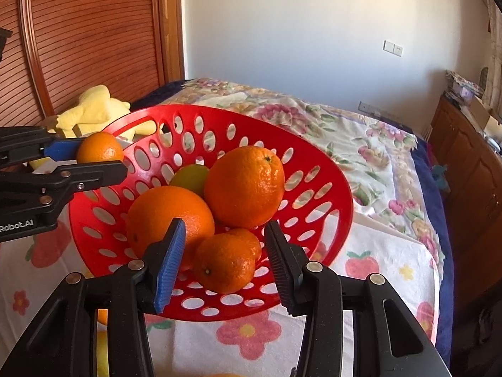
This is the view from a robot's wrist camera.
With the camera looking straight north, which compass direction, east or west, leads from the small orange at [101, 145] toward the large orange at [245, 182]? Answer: East
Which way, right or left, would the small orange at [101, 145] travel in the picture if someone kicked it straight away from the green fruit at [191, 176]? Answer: Left
